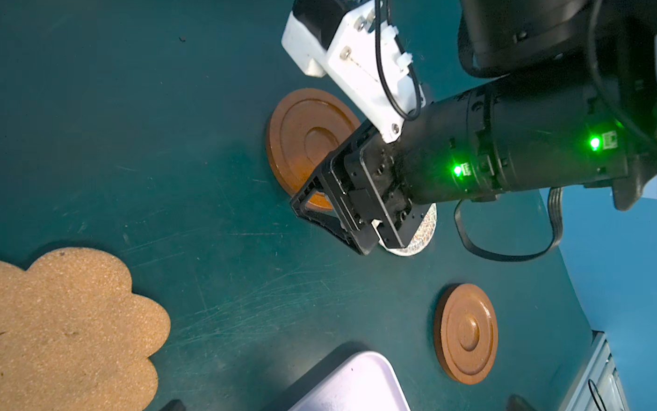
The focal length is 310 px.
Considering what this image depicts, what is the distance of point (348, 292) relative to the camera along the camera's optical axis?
292 millimetres

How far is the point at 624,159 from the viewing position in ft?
0.374

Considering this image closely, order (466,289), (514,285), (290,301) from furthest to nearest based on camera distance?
(514,285) → (466,289) → (290,301)

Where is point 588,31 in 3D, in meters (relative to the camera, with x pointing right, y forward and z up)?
(0.087, 0.104, 0.054)

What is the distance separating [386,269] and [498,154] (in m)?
0.199

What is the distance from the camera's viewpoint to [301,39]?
6.84 inches

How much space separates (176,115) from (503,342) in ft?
1.462

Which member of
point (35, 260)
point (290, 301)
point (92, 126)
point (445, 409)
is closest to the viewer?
point (35, 260)

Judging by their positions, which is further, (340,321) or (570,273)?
(570,273)

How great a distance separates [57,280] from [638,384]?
85.0cm

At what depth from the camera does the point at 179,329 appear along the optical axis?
0.718ft

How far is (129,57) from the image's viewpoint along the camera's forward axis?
23.9 cm

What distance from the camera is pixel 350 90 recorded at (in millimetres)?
172

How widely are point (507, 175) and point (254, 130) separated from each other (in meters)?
0.203

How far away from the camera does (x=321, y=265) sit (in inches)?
11.15

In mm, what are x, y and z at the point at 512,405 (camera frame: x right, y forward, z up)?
(48, 76, -49)

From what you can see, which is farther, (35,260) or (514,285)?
(514,285)

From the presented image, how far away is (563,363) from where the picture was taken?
46.7cm

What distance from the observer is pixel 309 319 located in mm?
267

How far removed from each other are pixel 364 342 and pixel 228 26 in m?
0.289

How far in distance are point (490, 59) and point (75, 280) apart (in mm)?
248

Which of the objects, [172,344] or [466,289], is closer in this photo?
[172,344]

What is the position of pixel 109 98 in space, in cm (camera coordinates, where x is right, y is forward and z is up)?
(-14.8, 22.8, 6.7)
